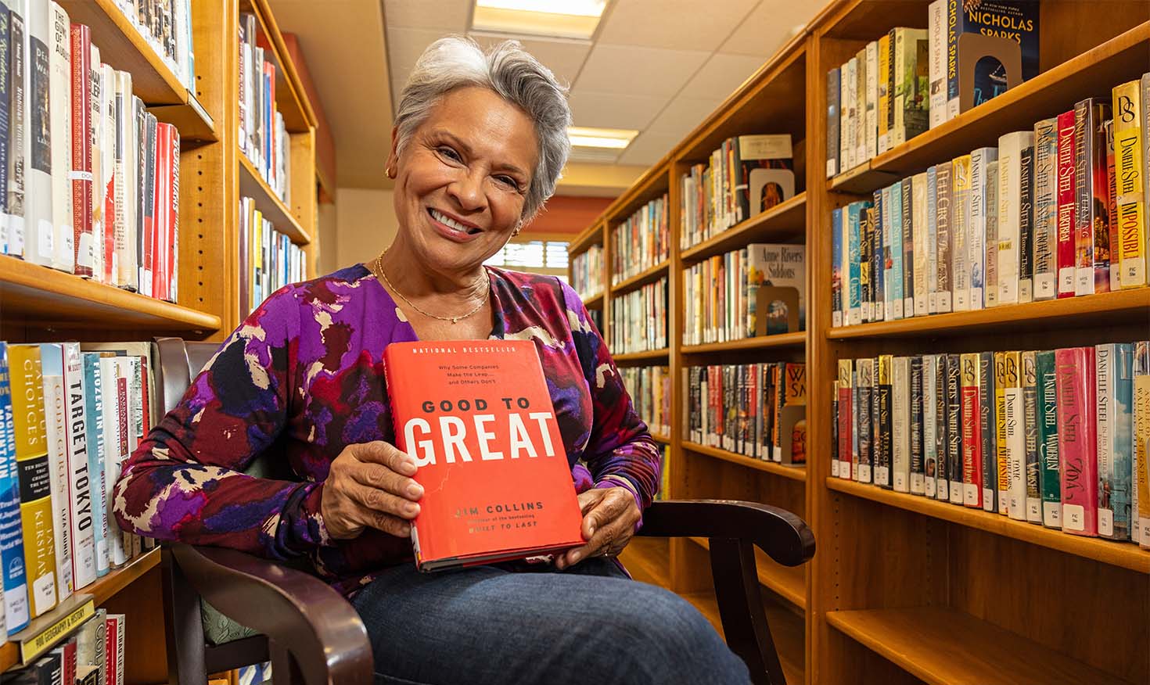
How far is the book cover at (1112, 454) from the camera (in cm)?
113.7
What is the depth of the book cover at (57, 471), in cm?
87.0
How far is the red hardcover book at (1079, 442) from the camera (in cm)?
119.6
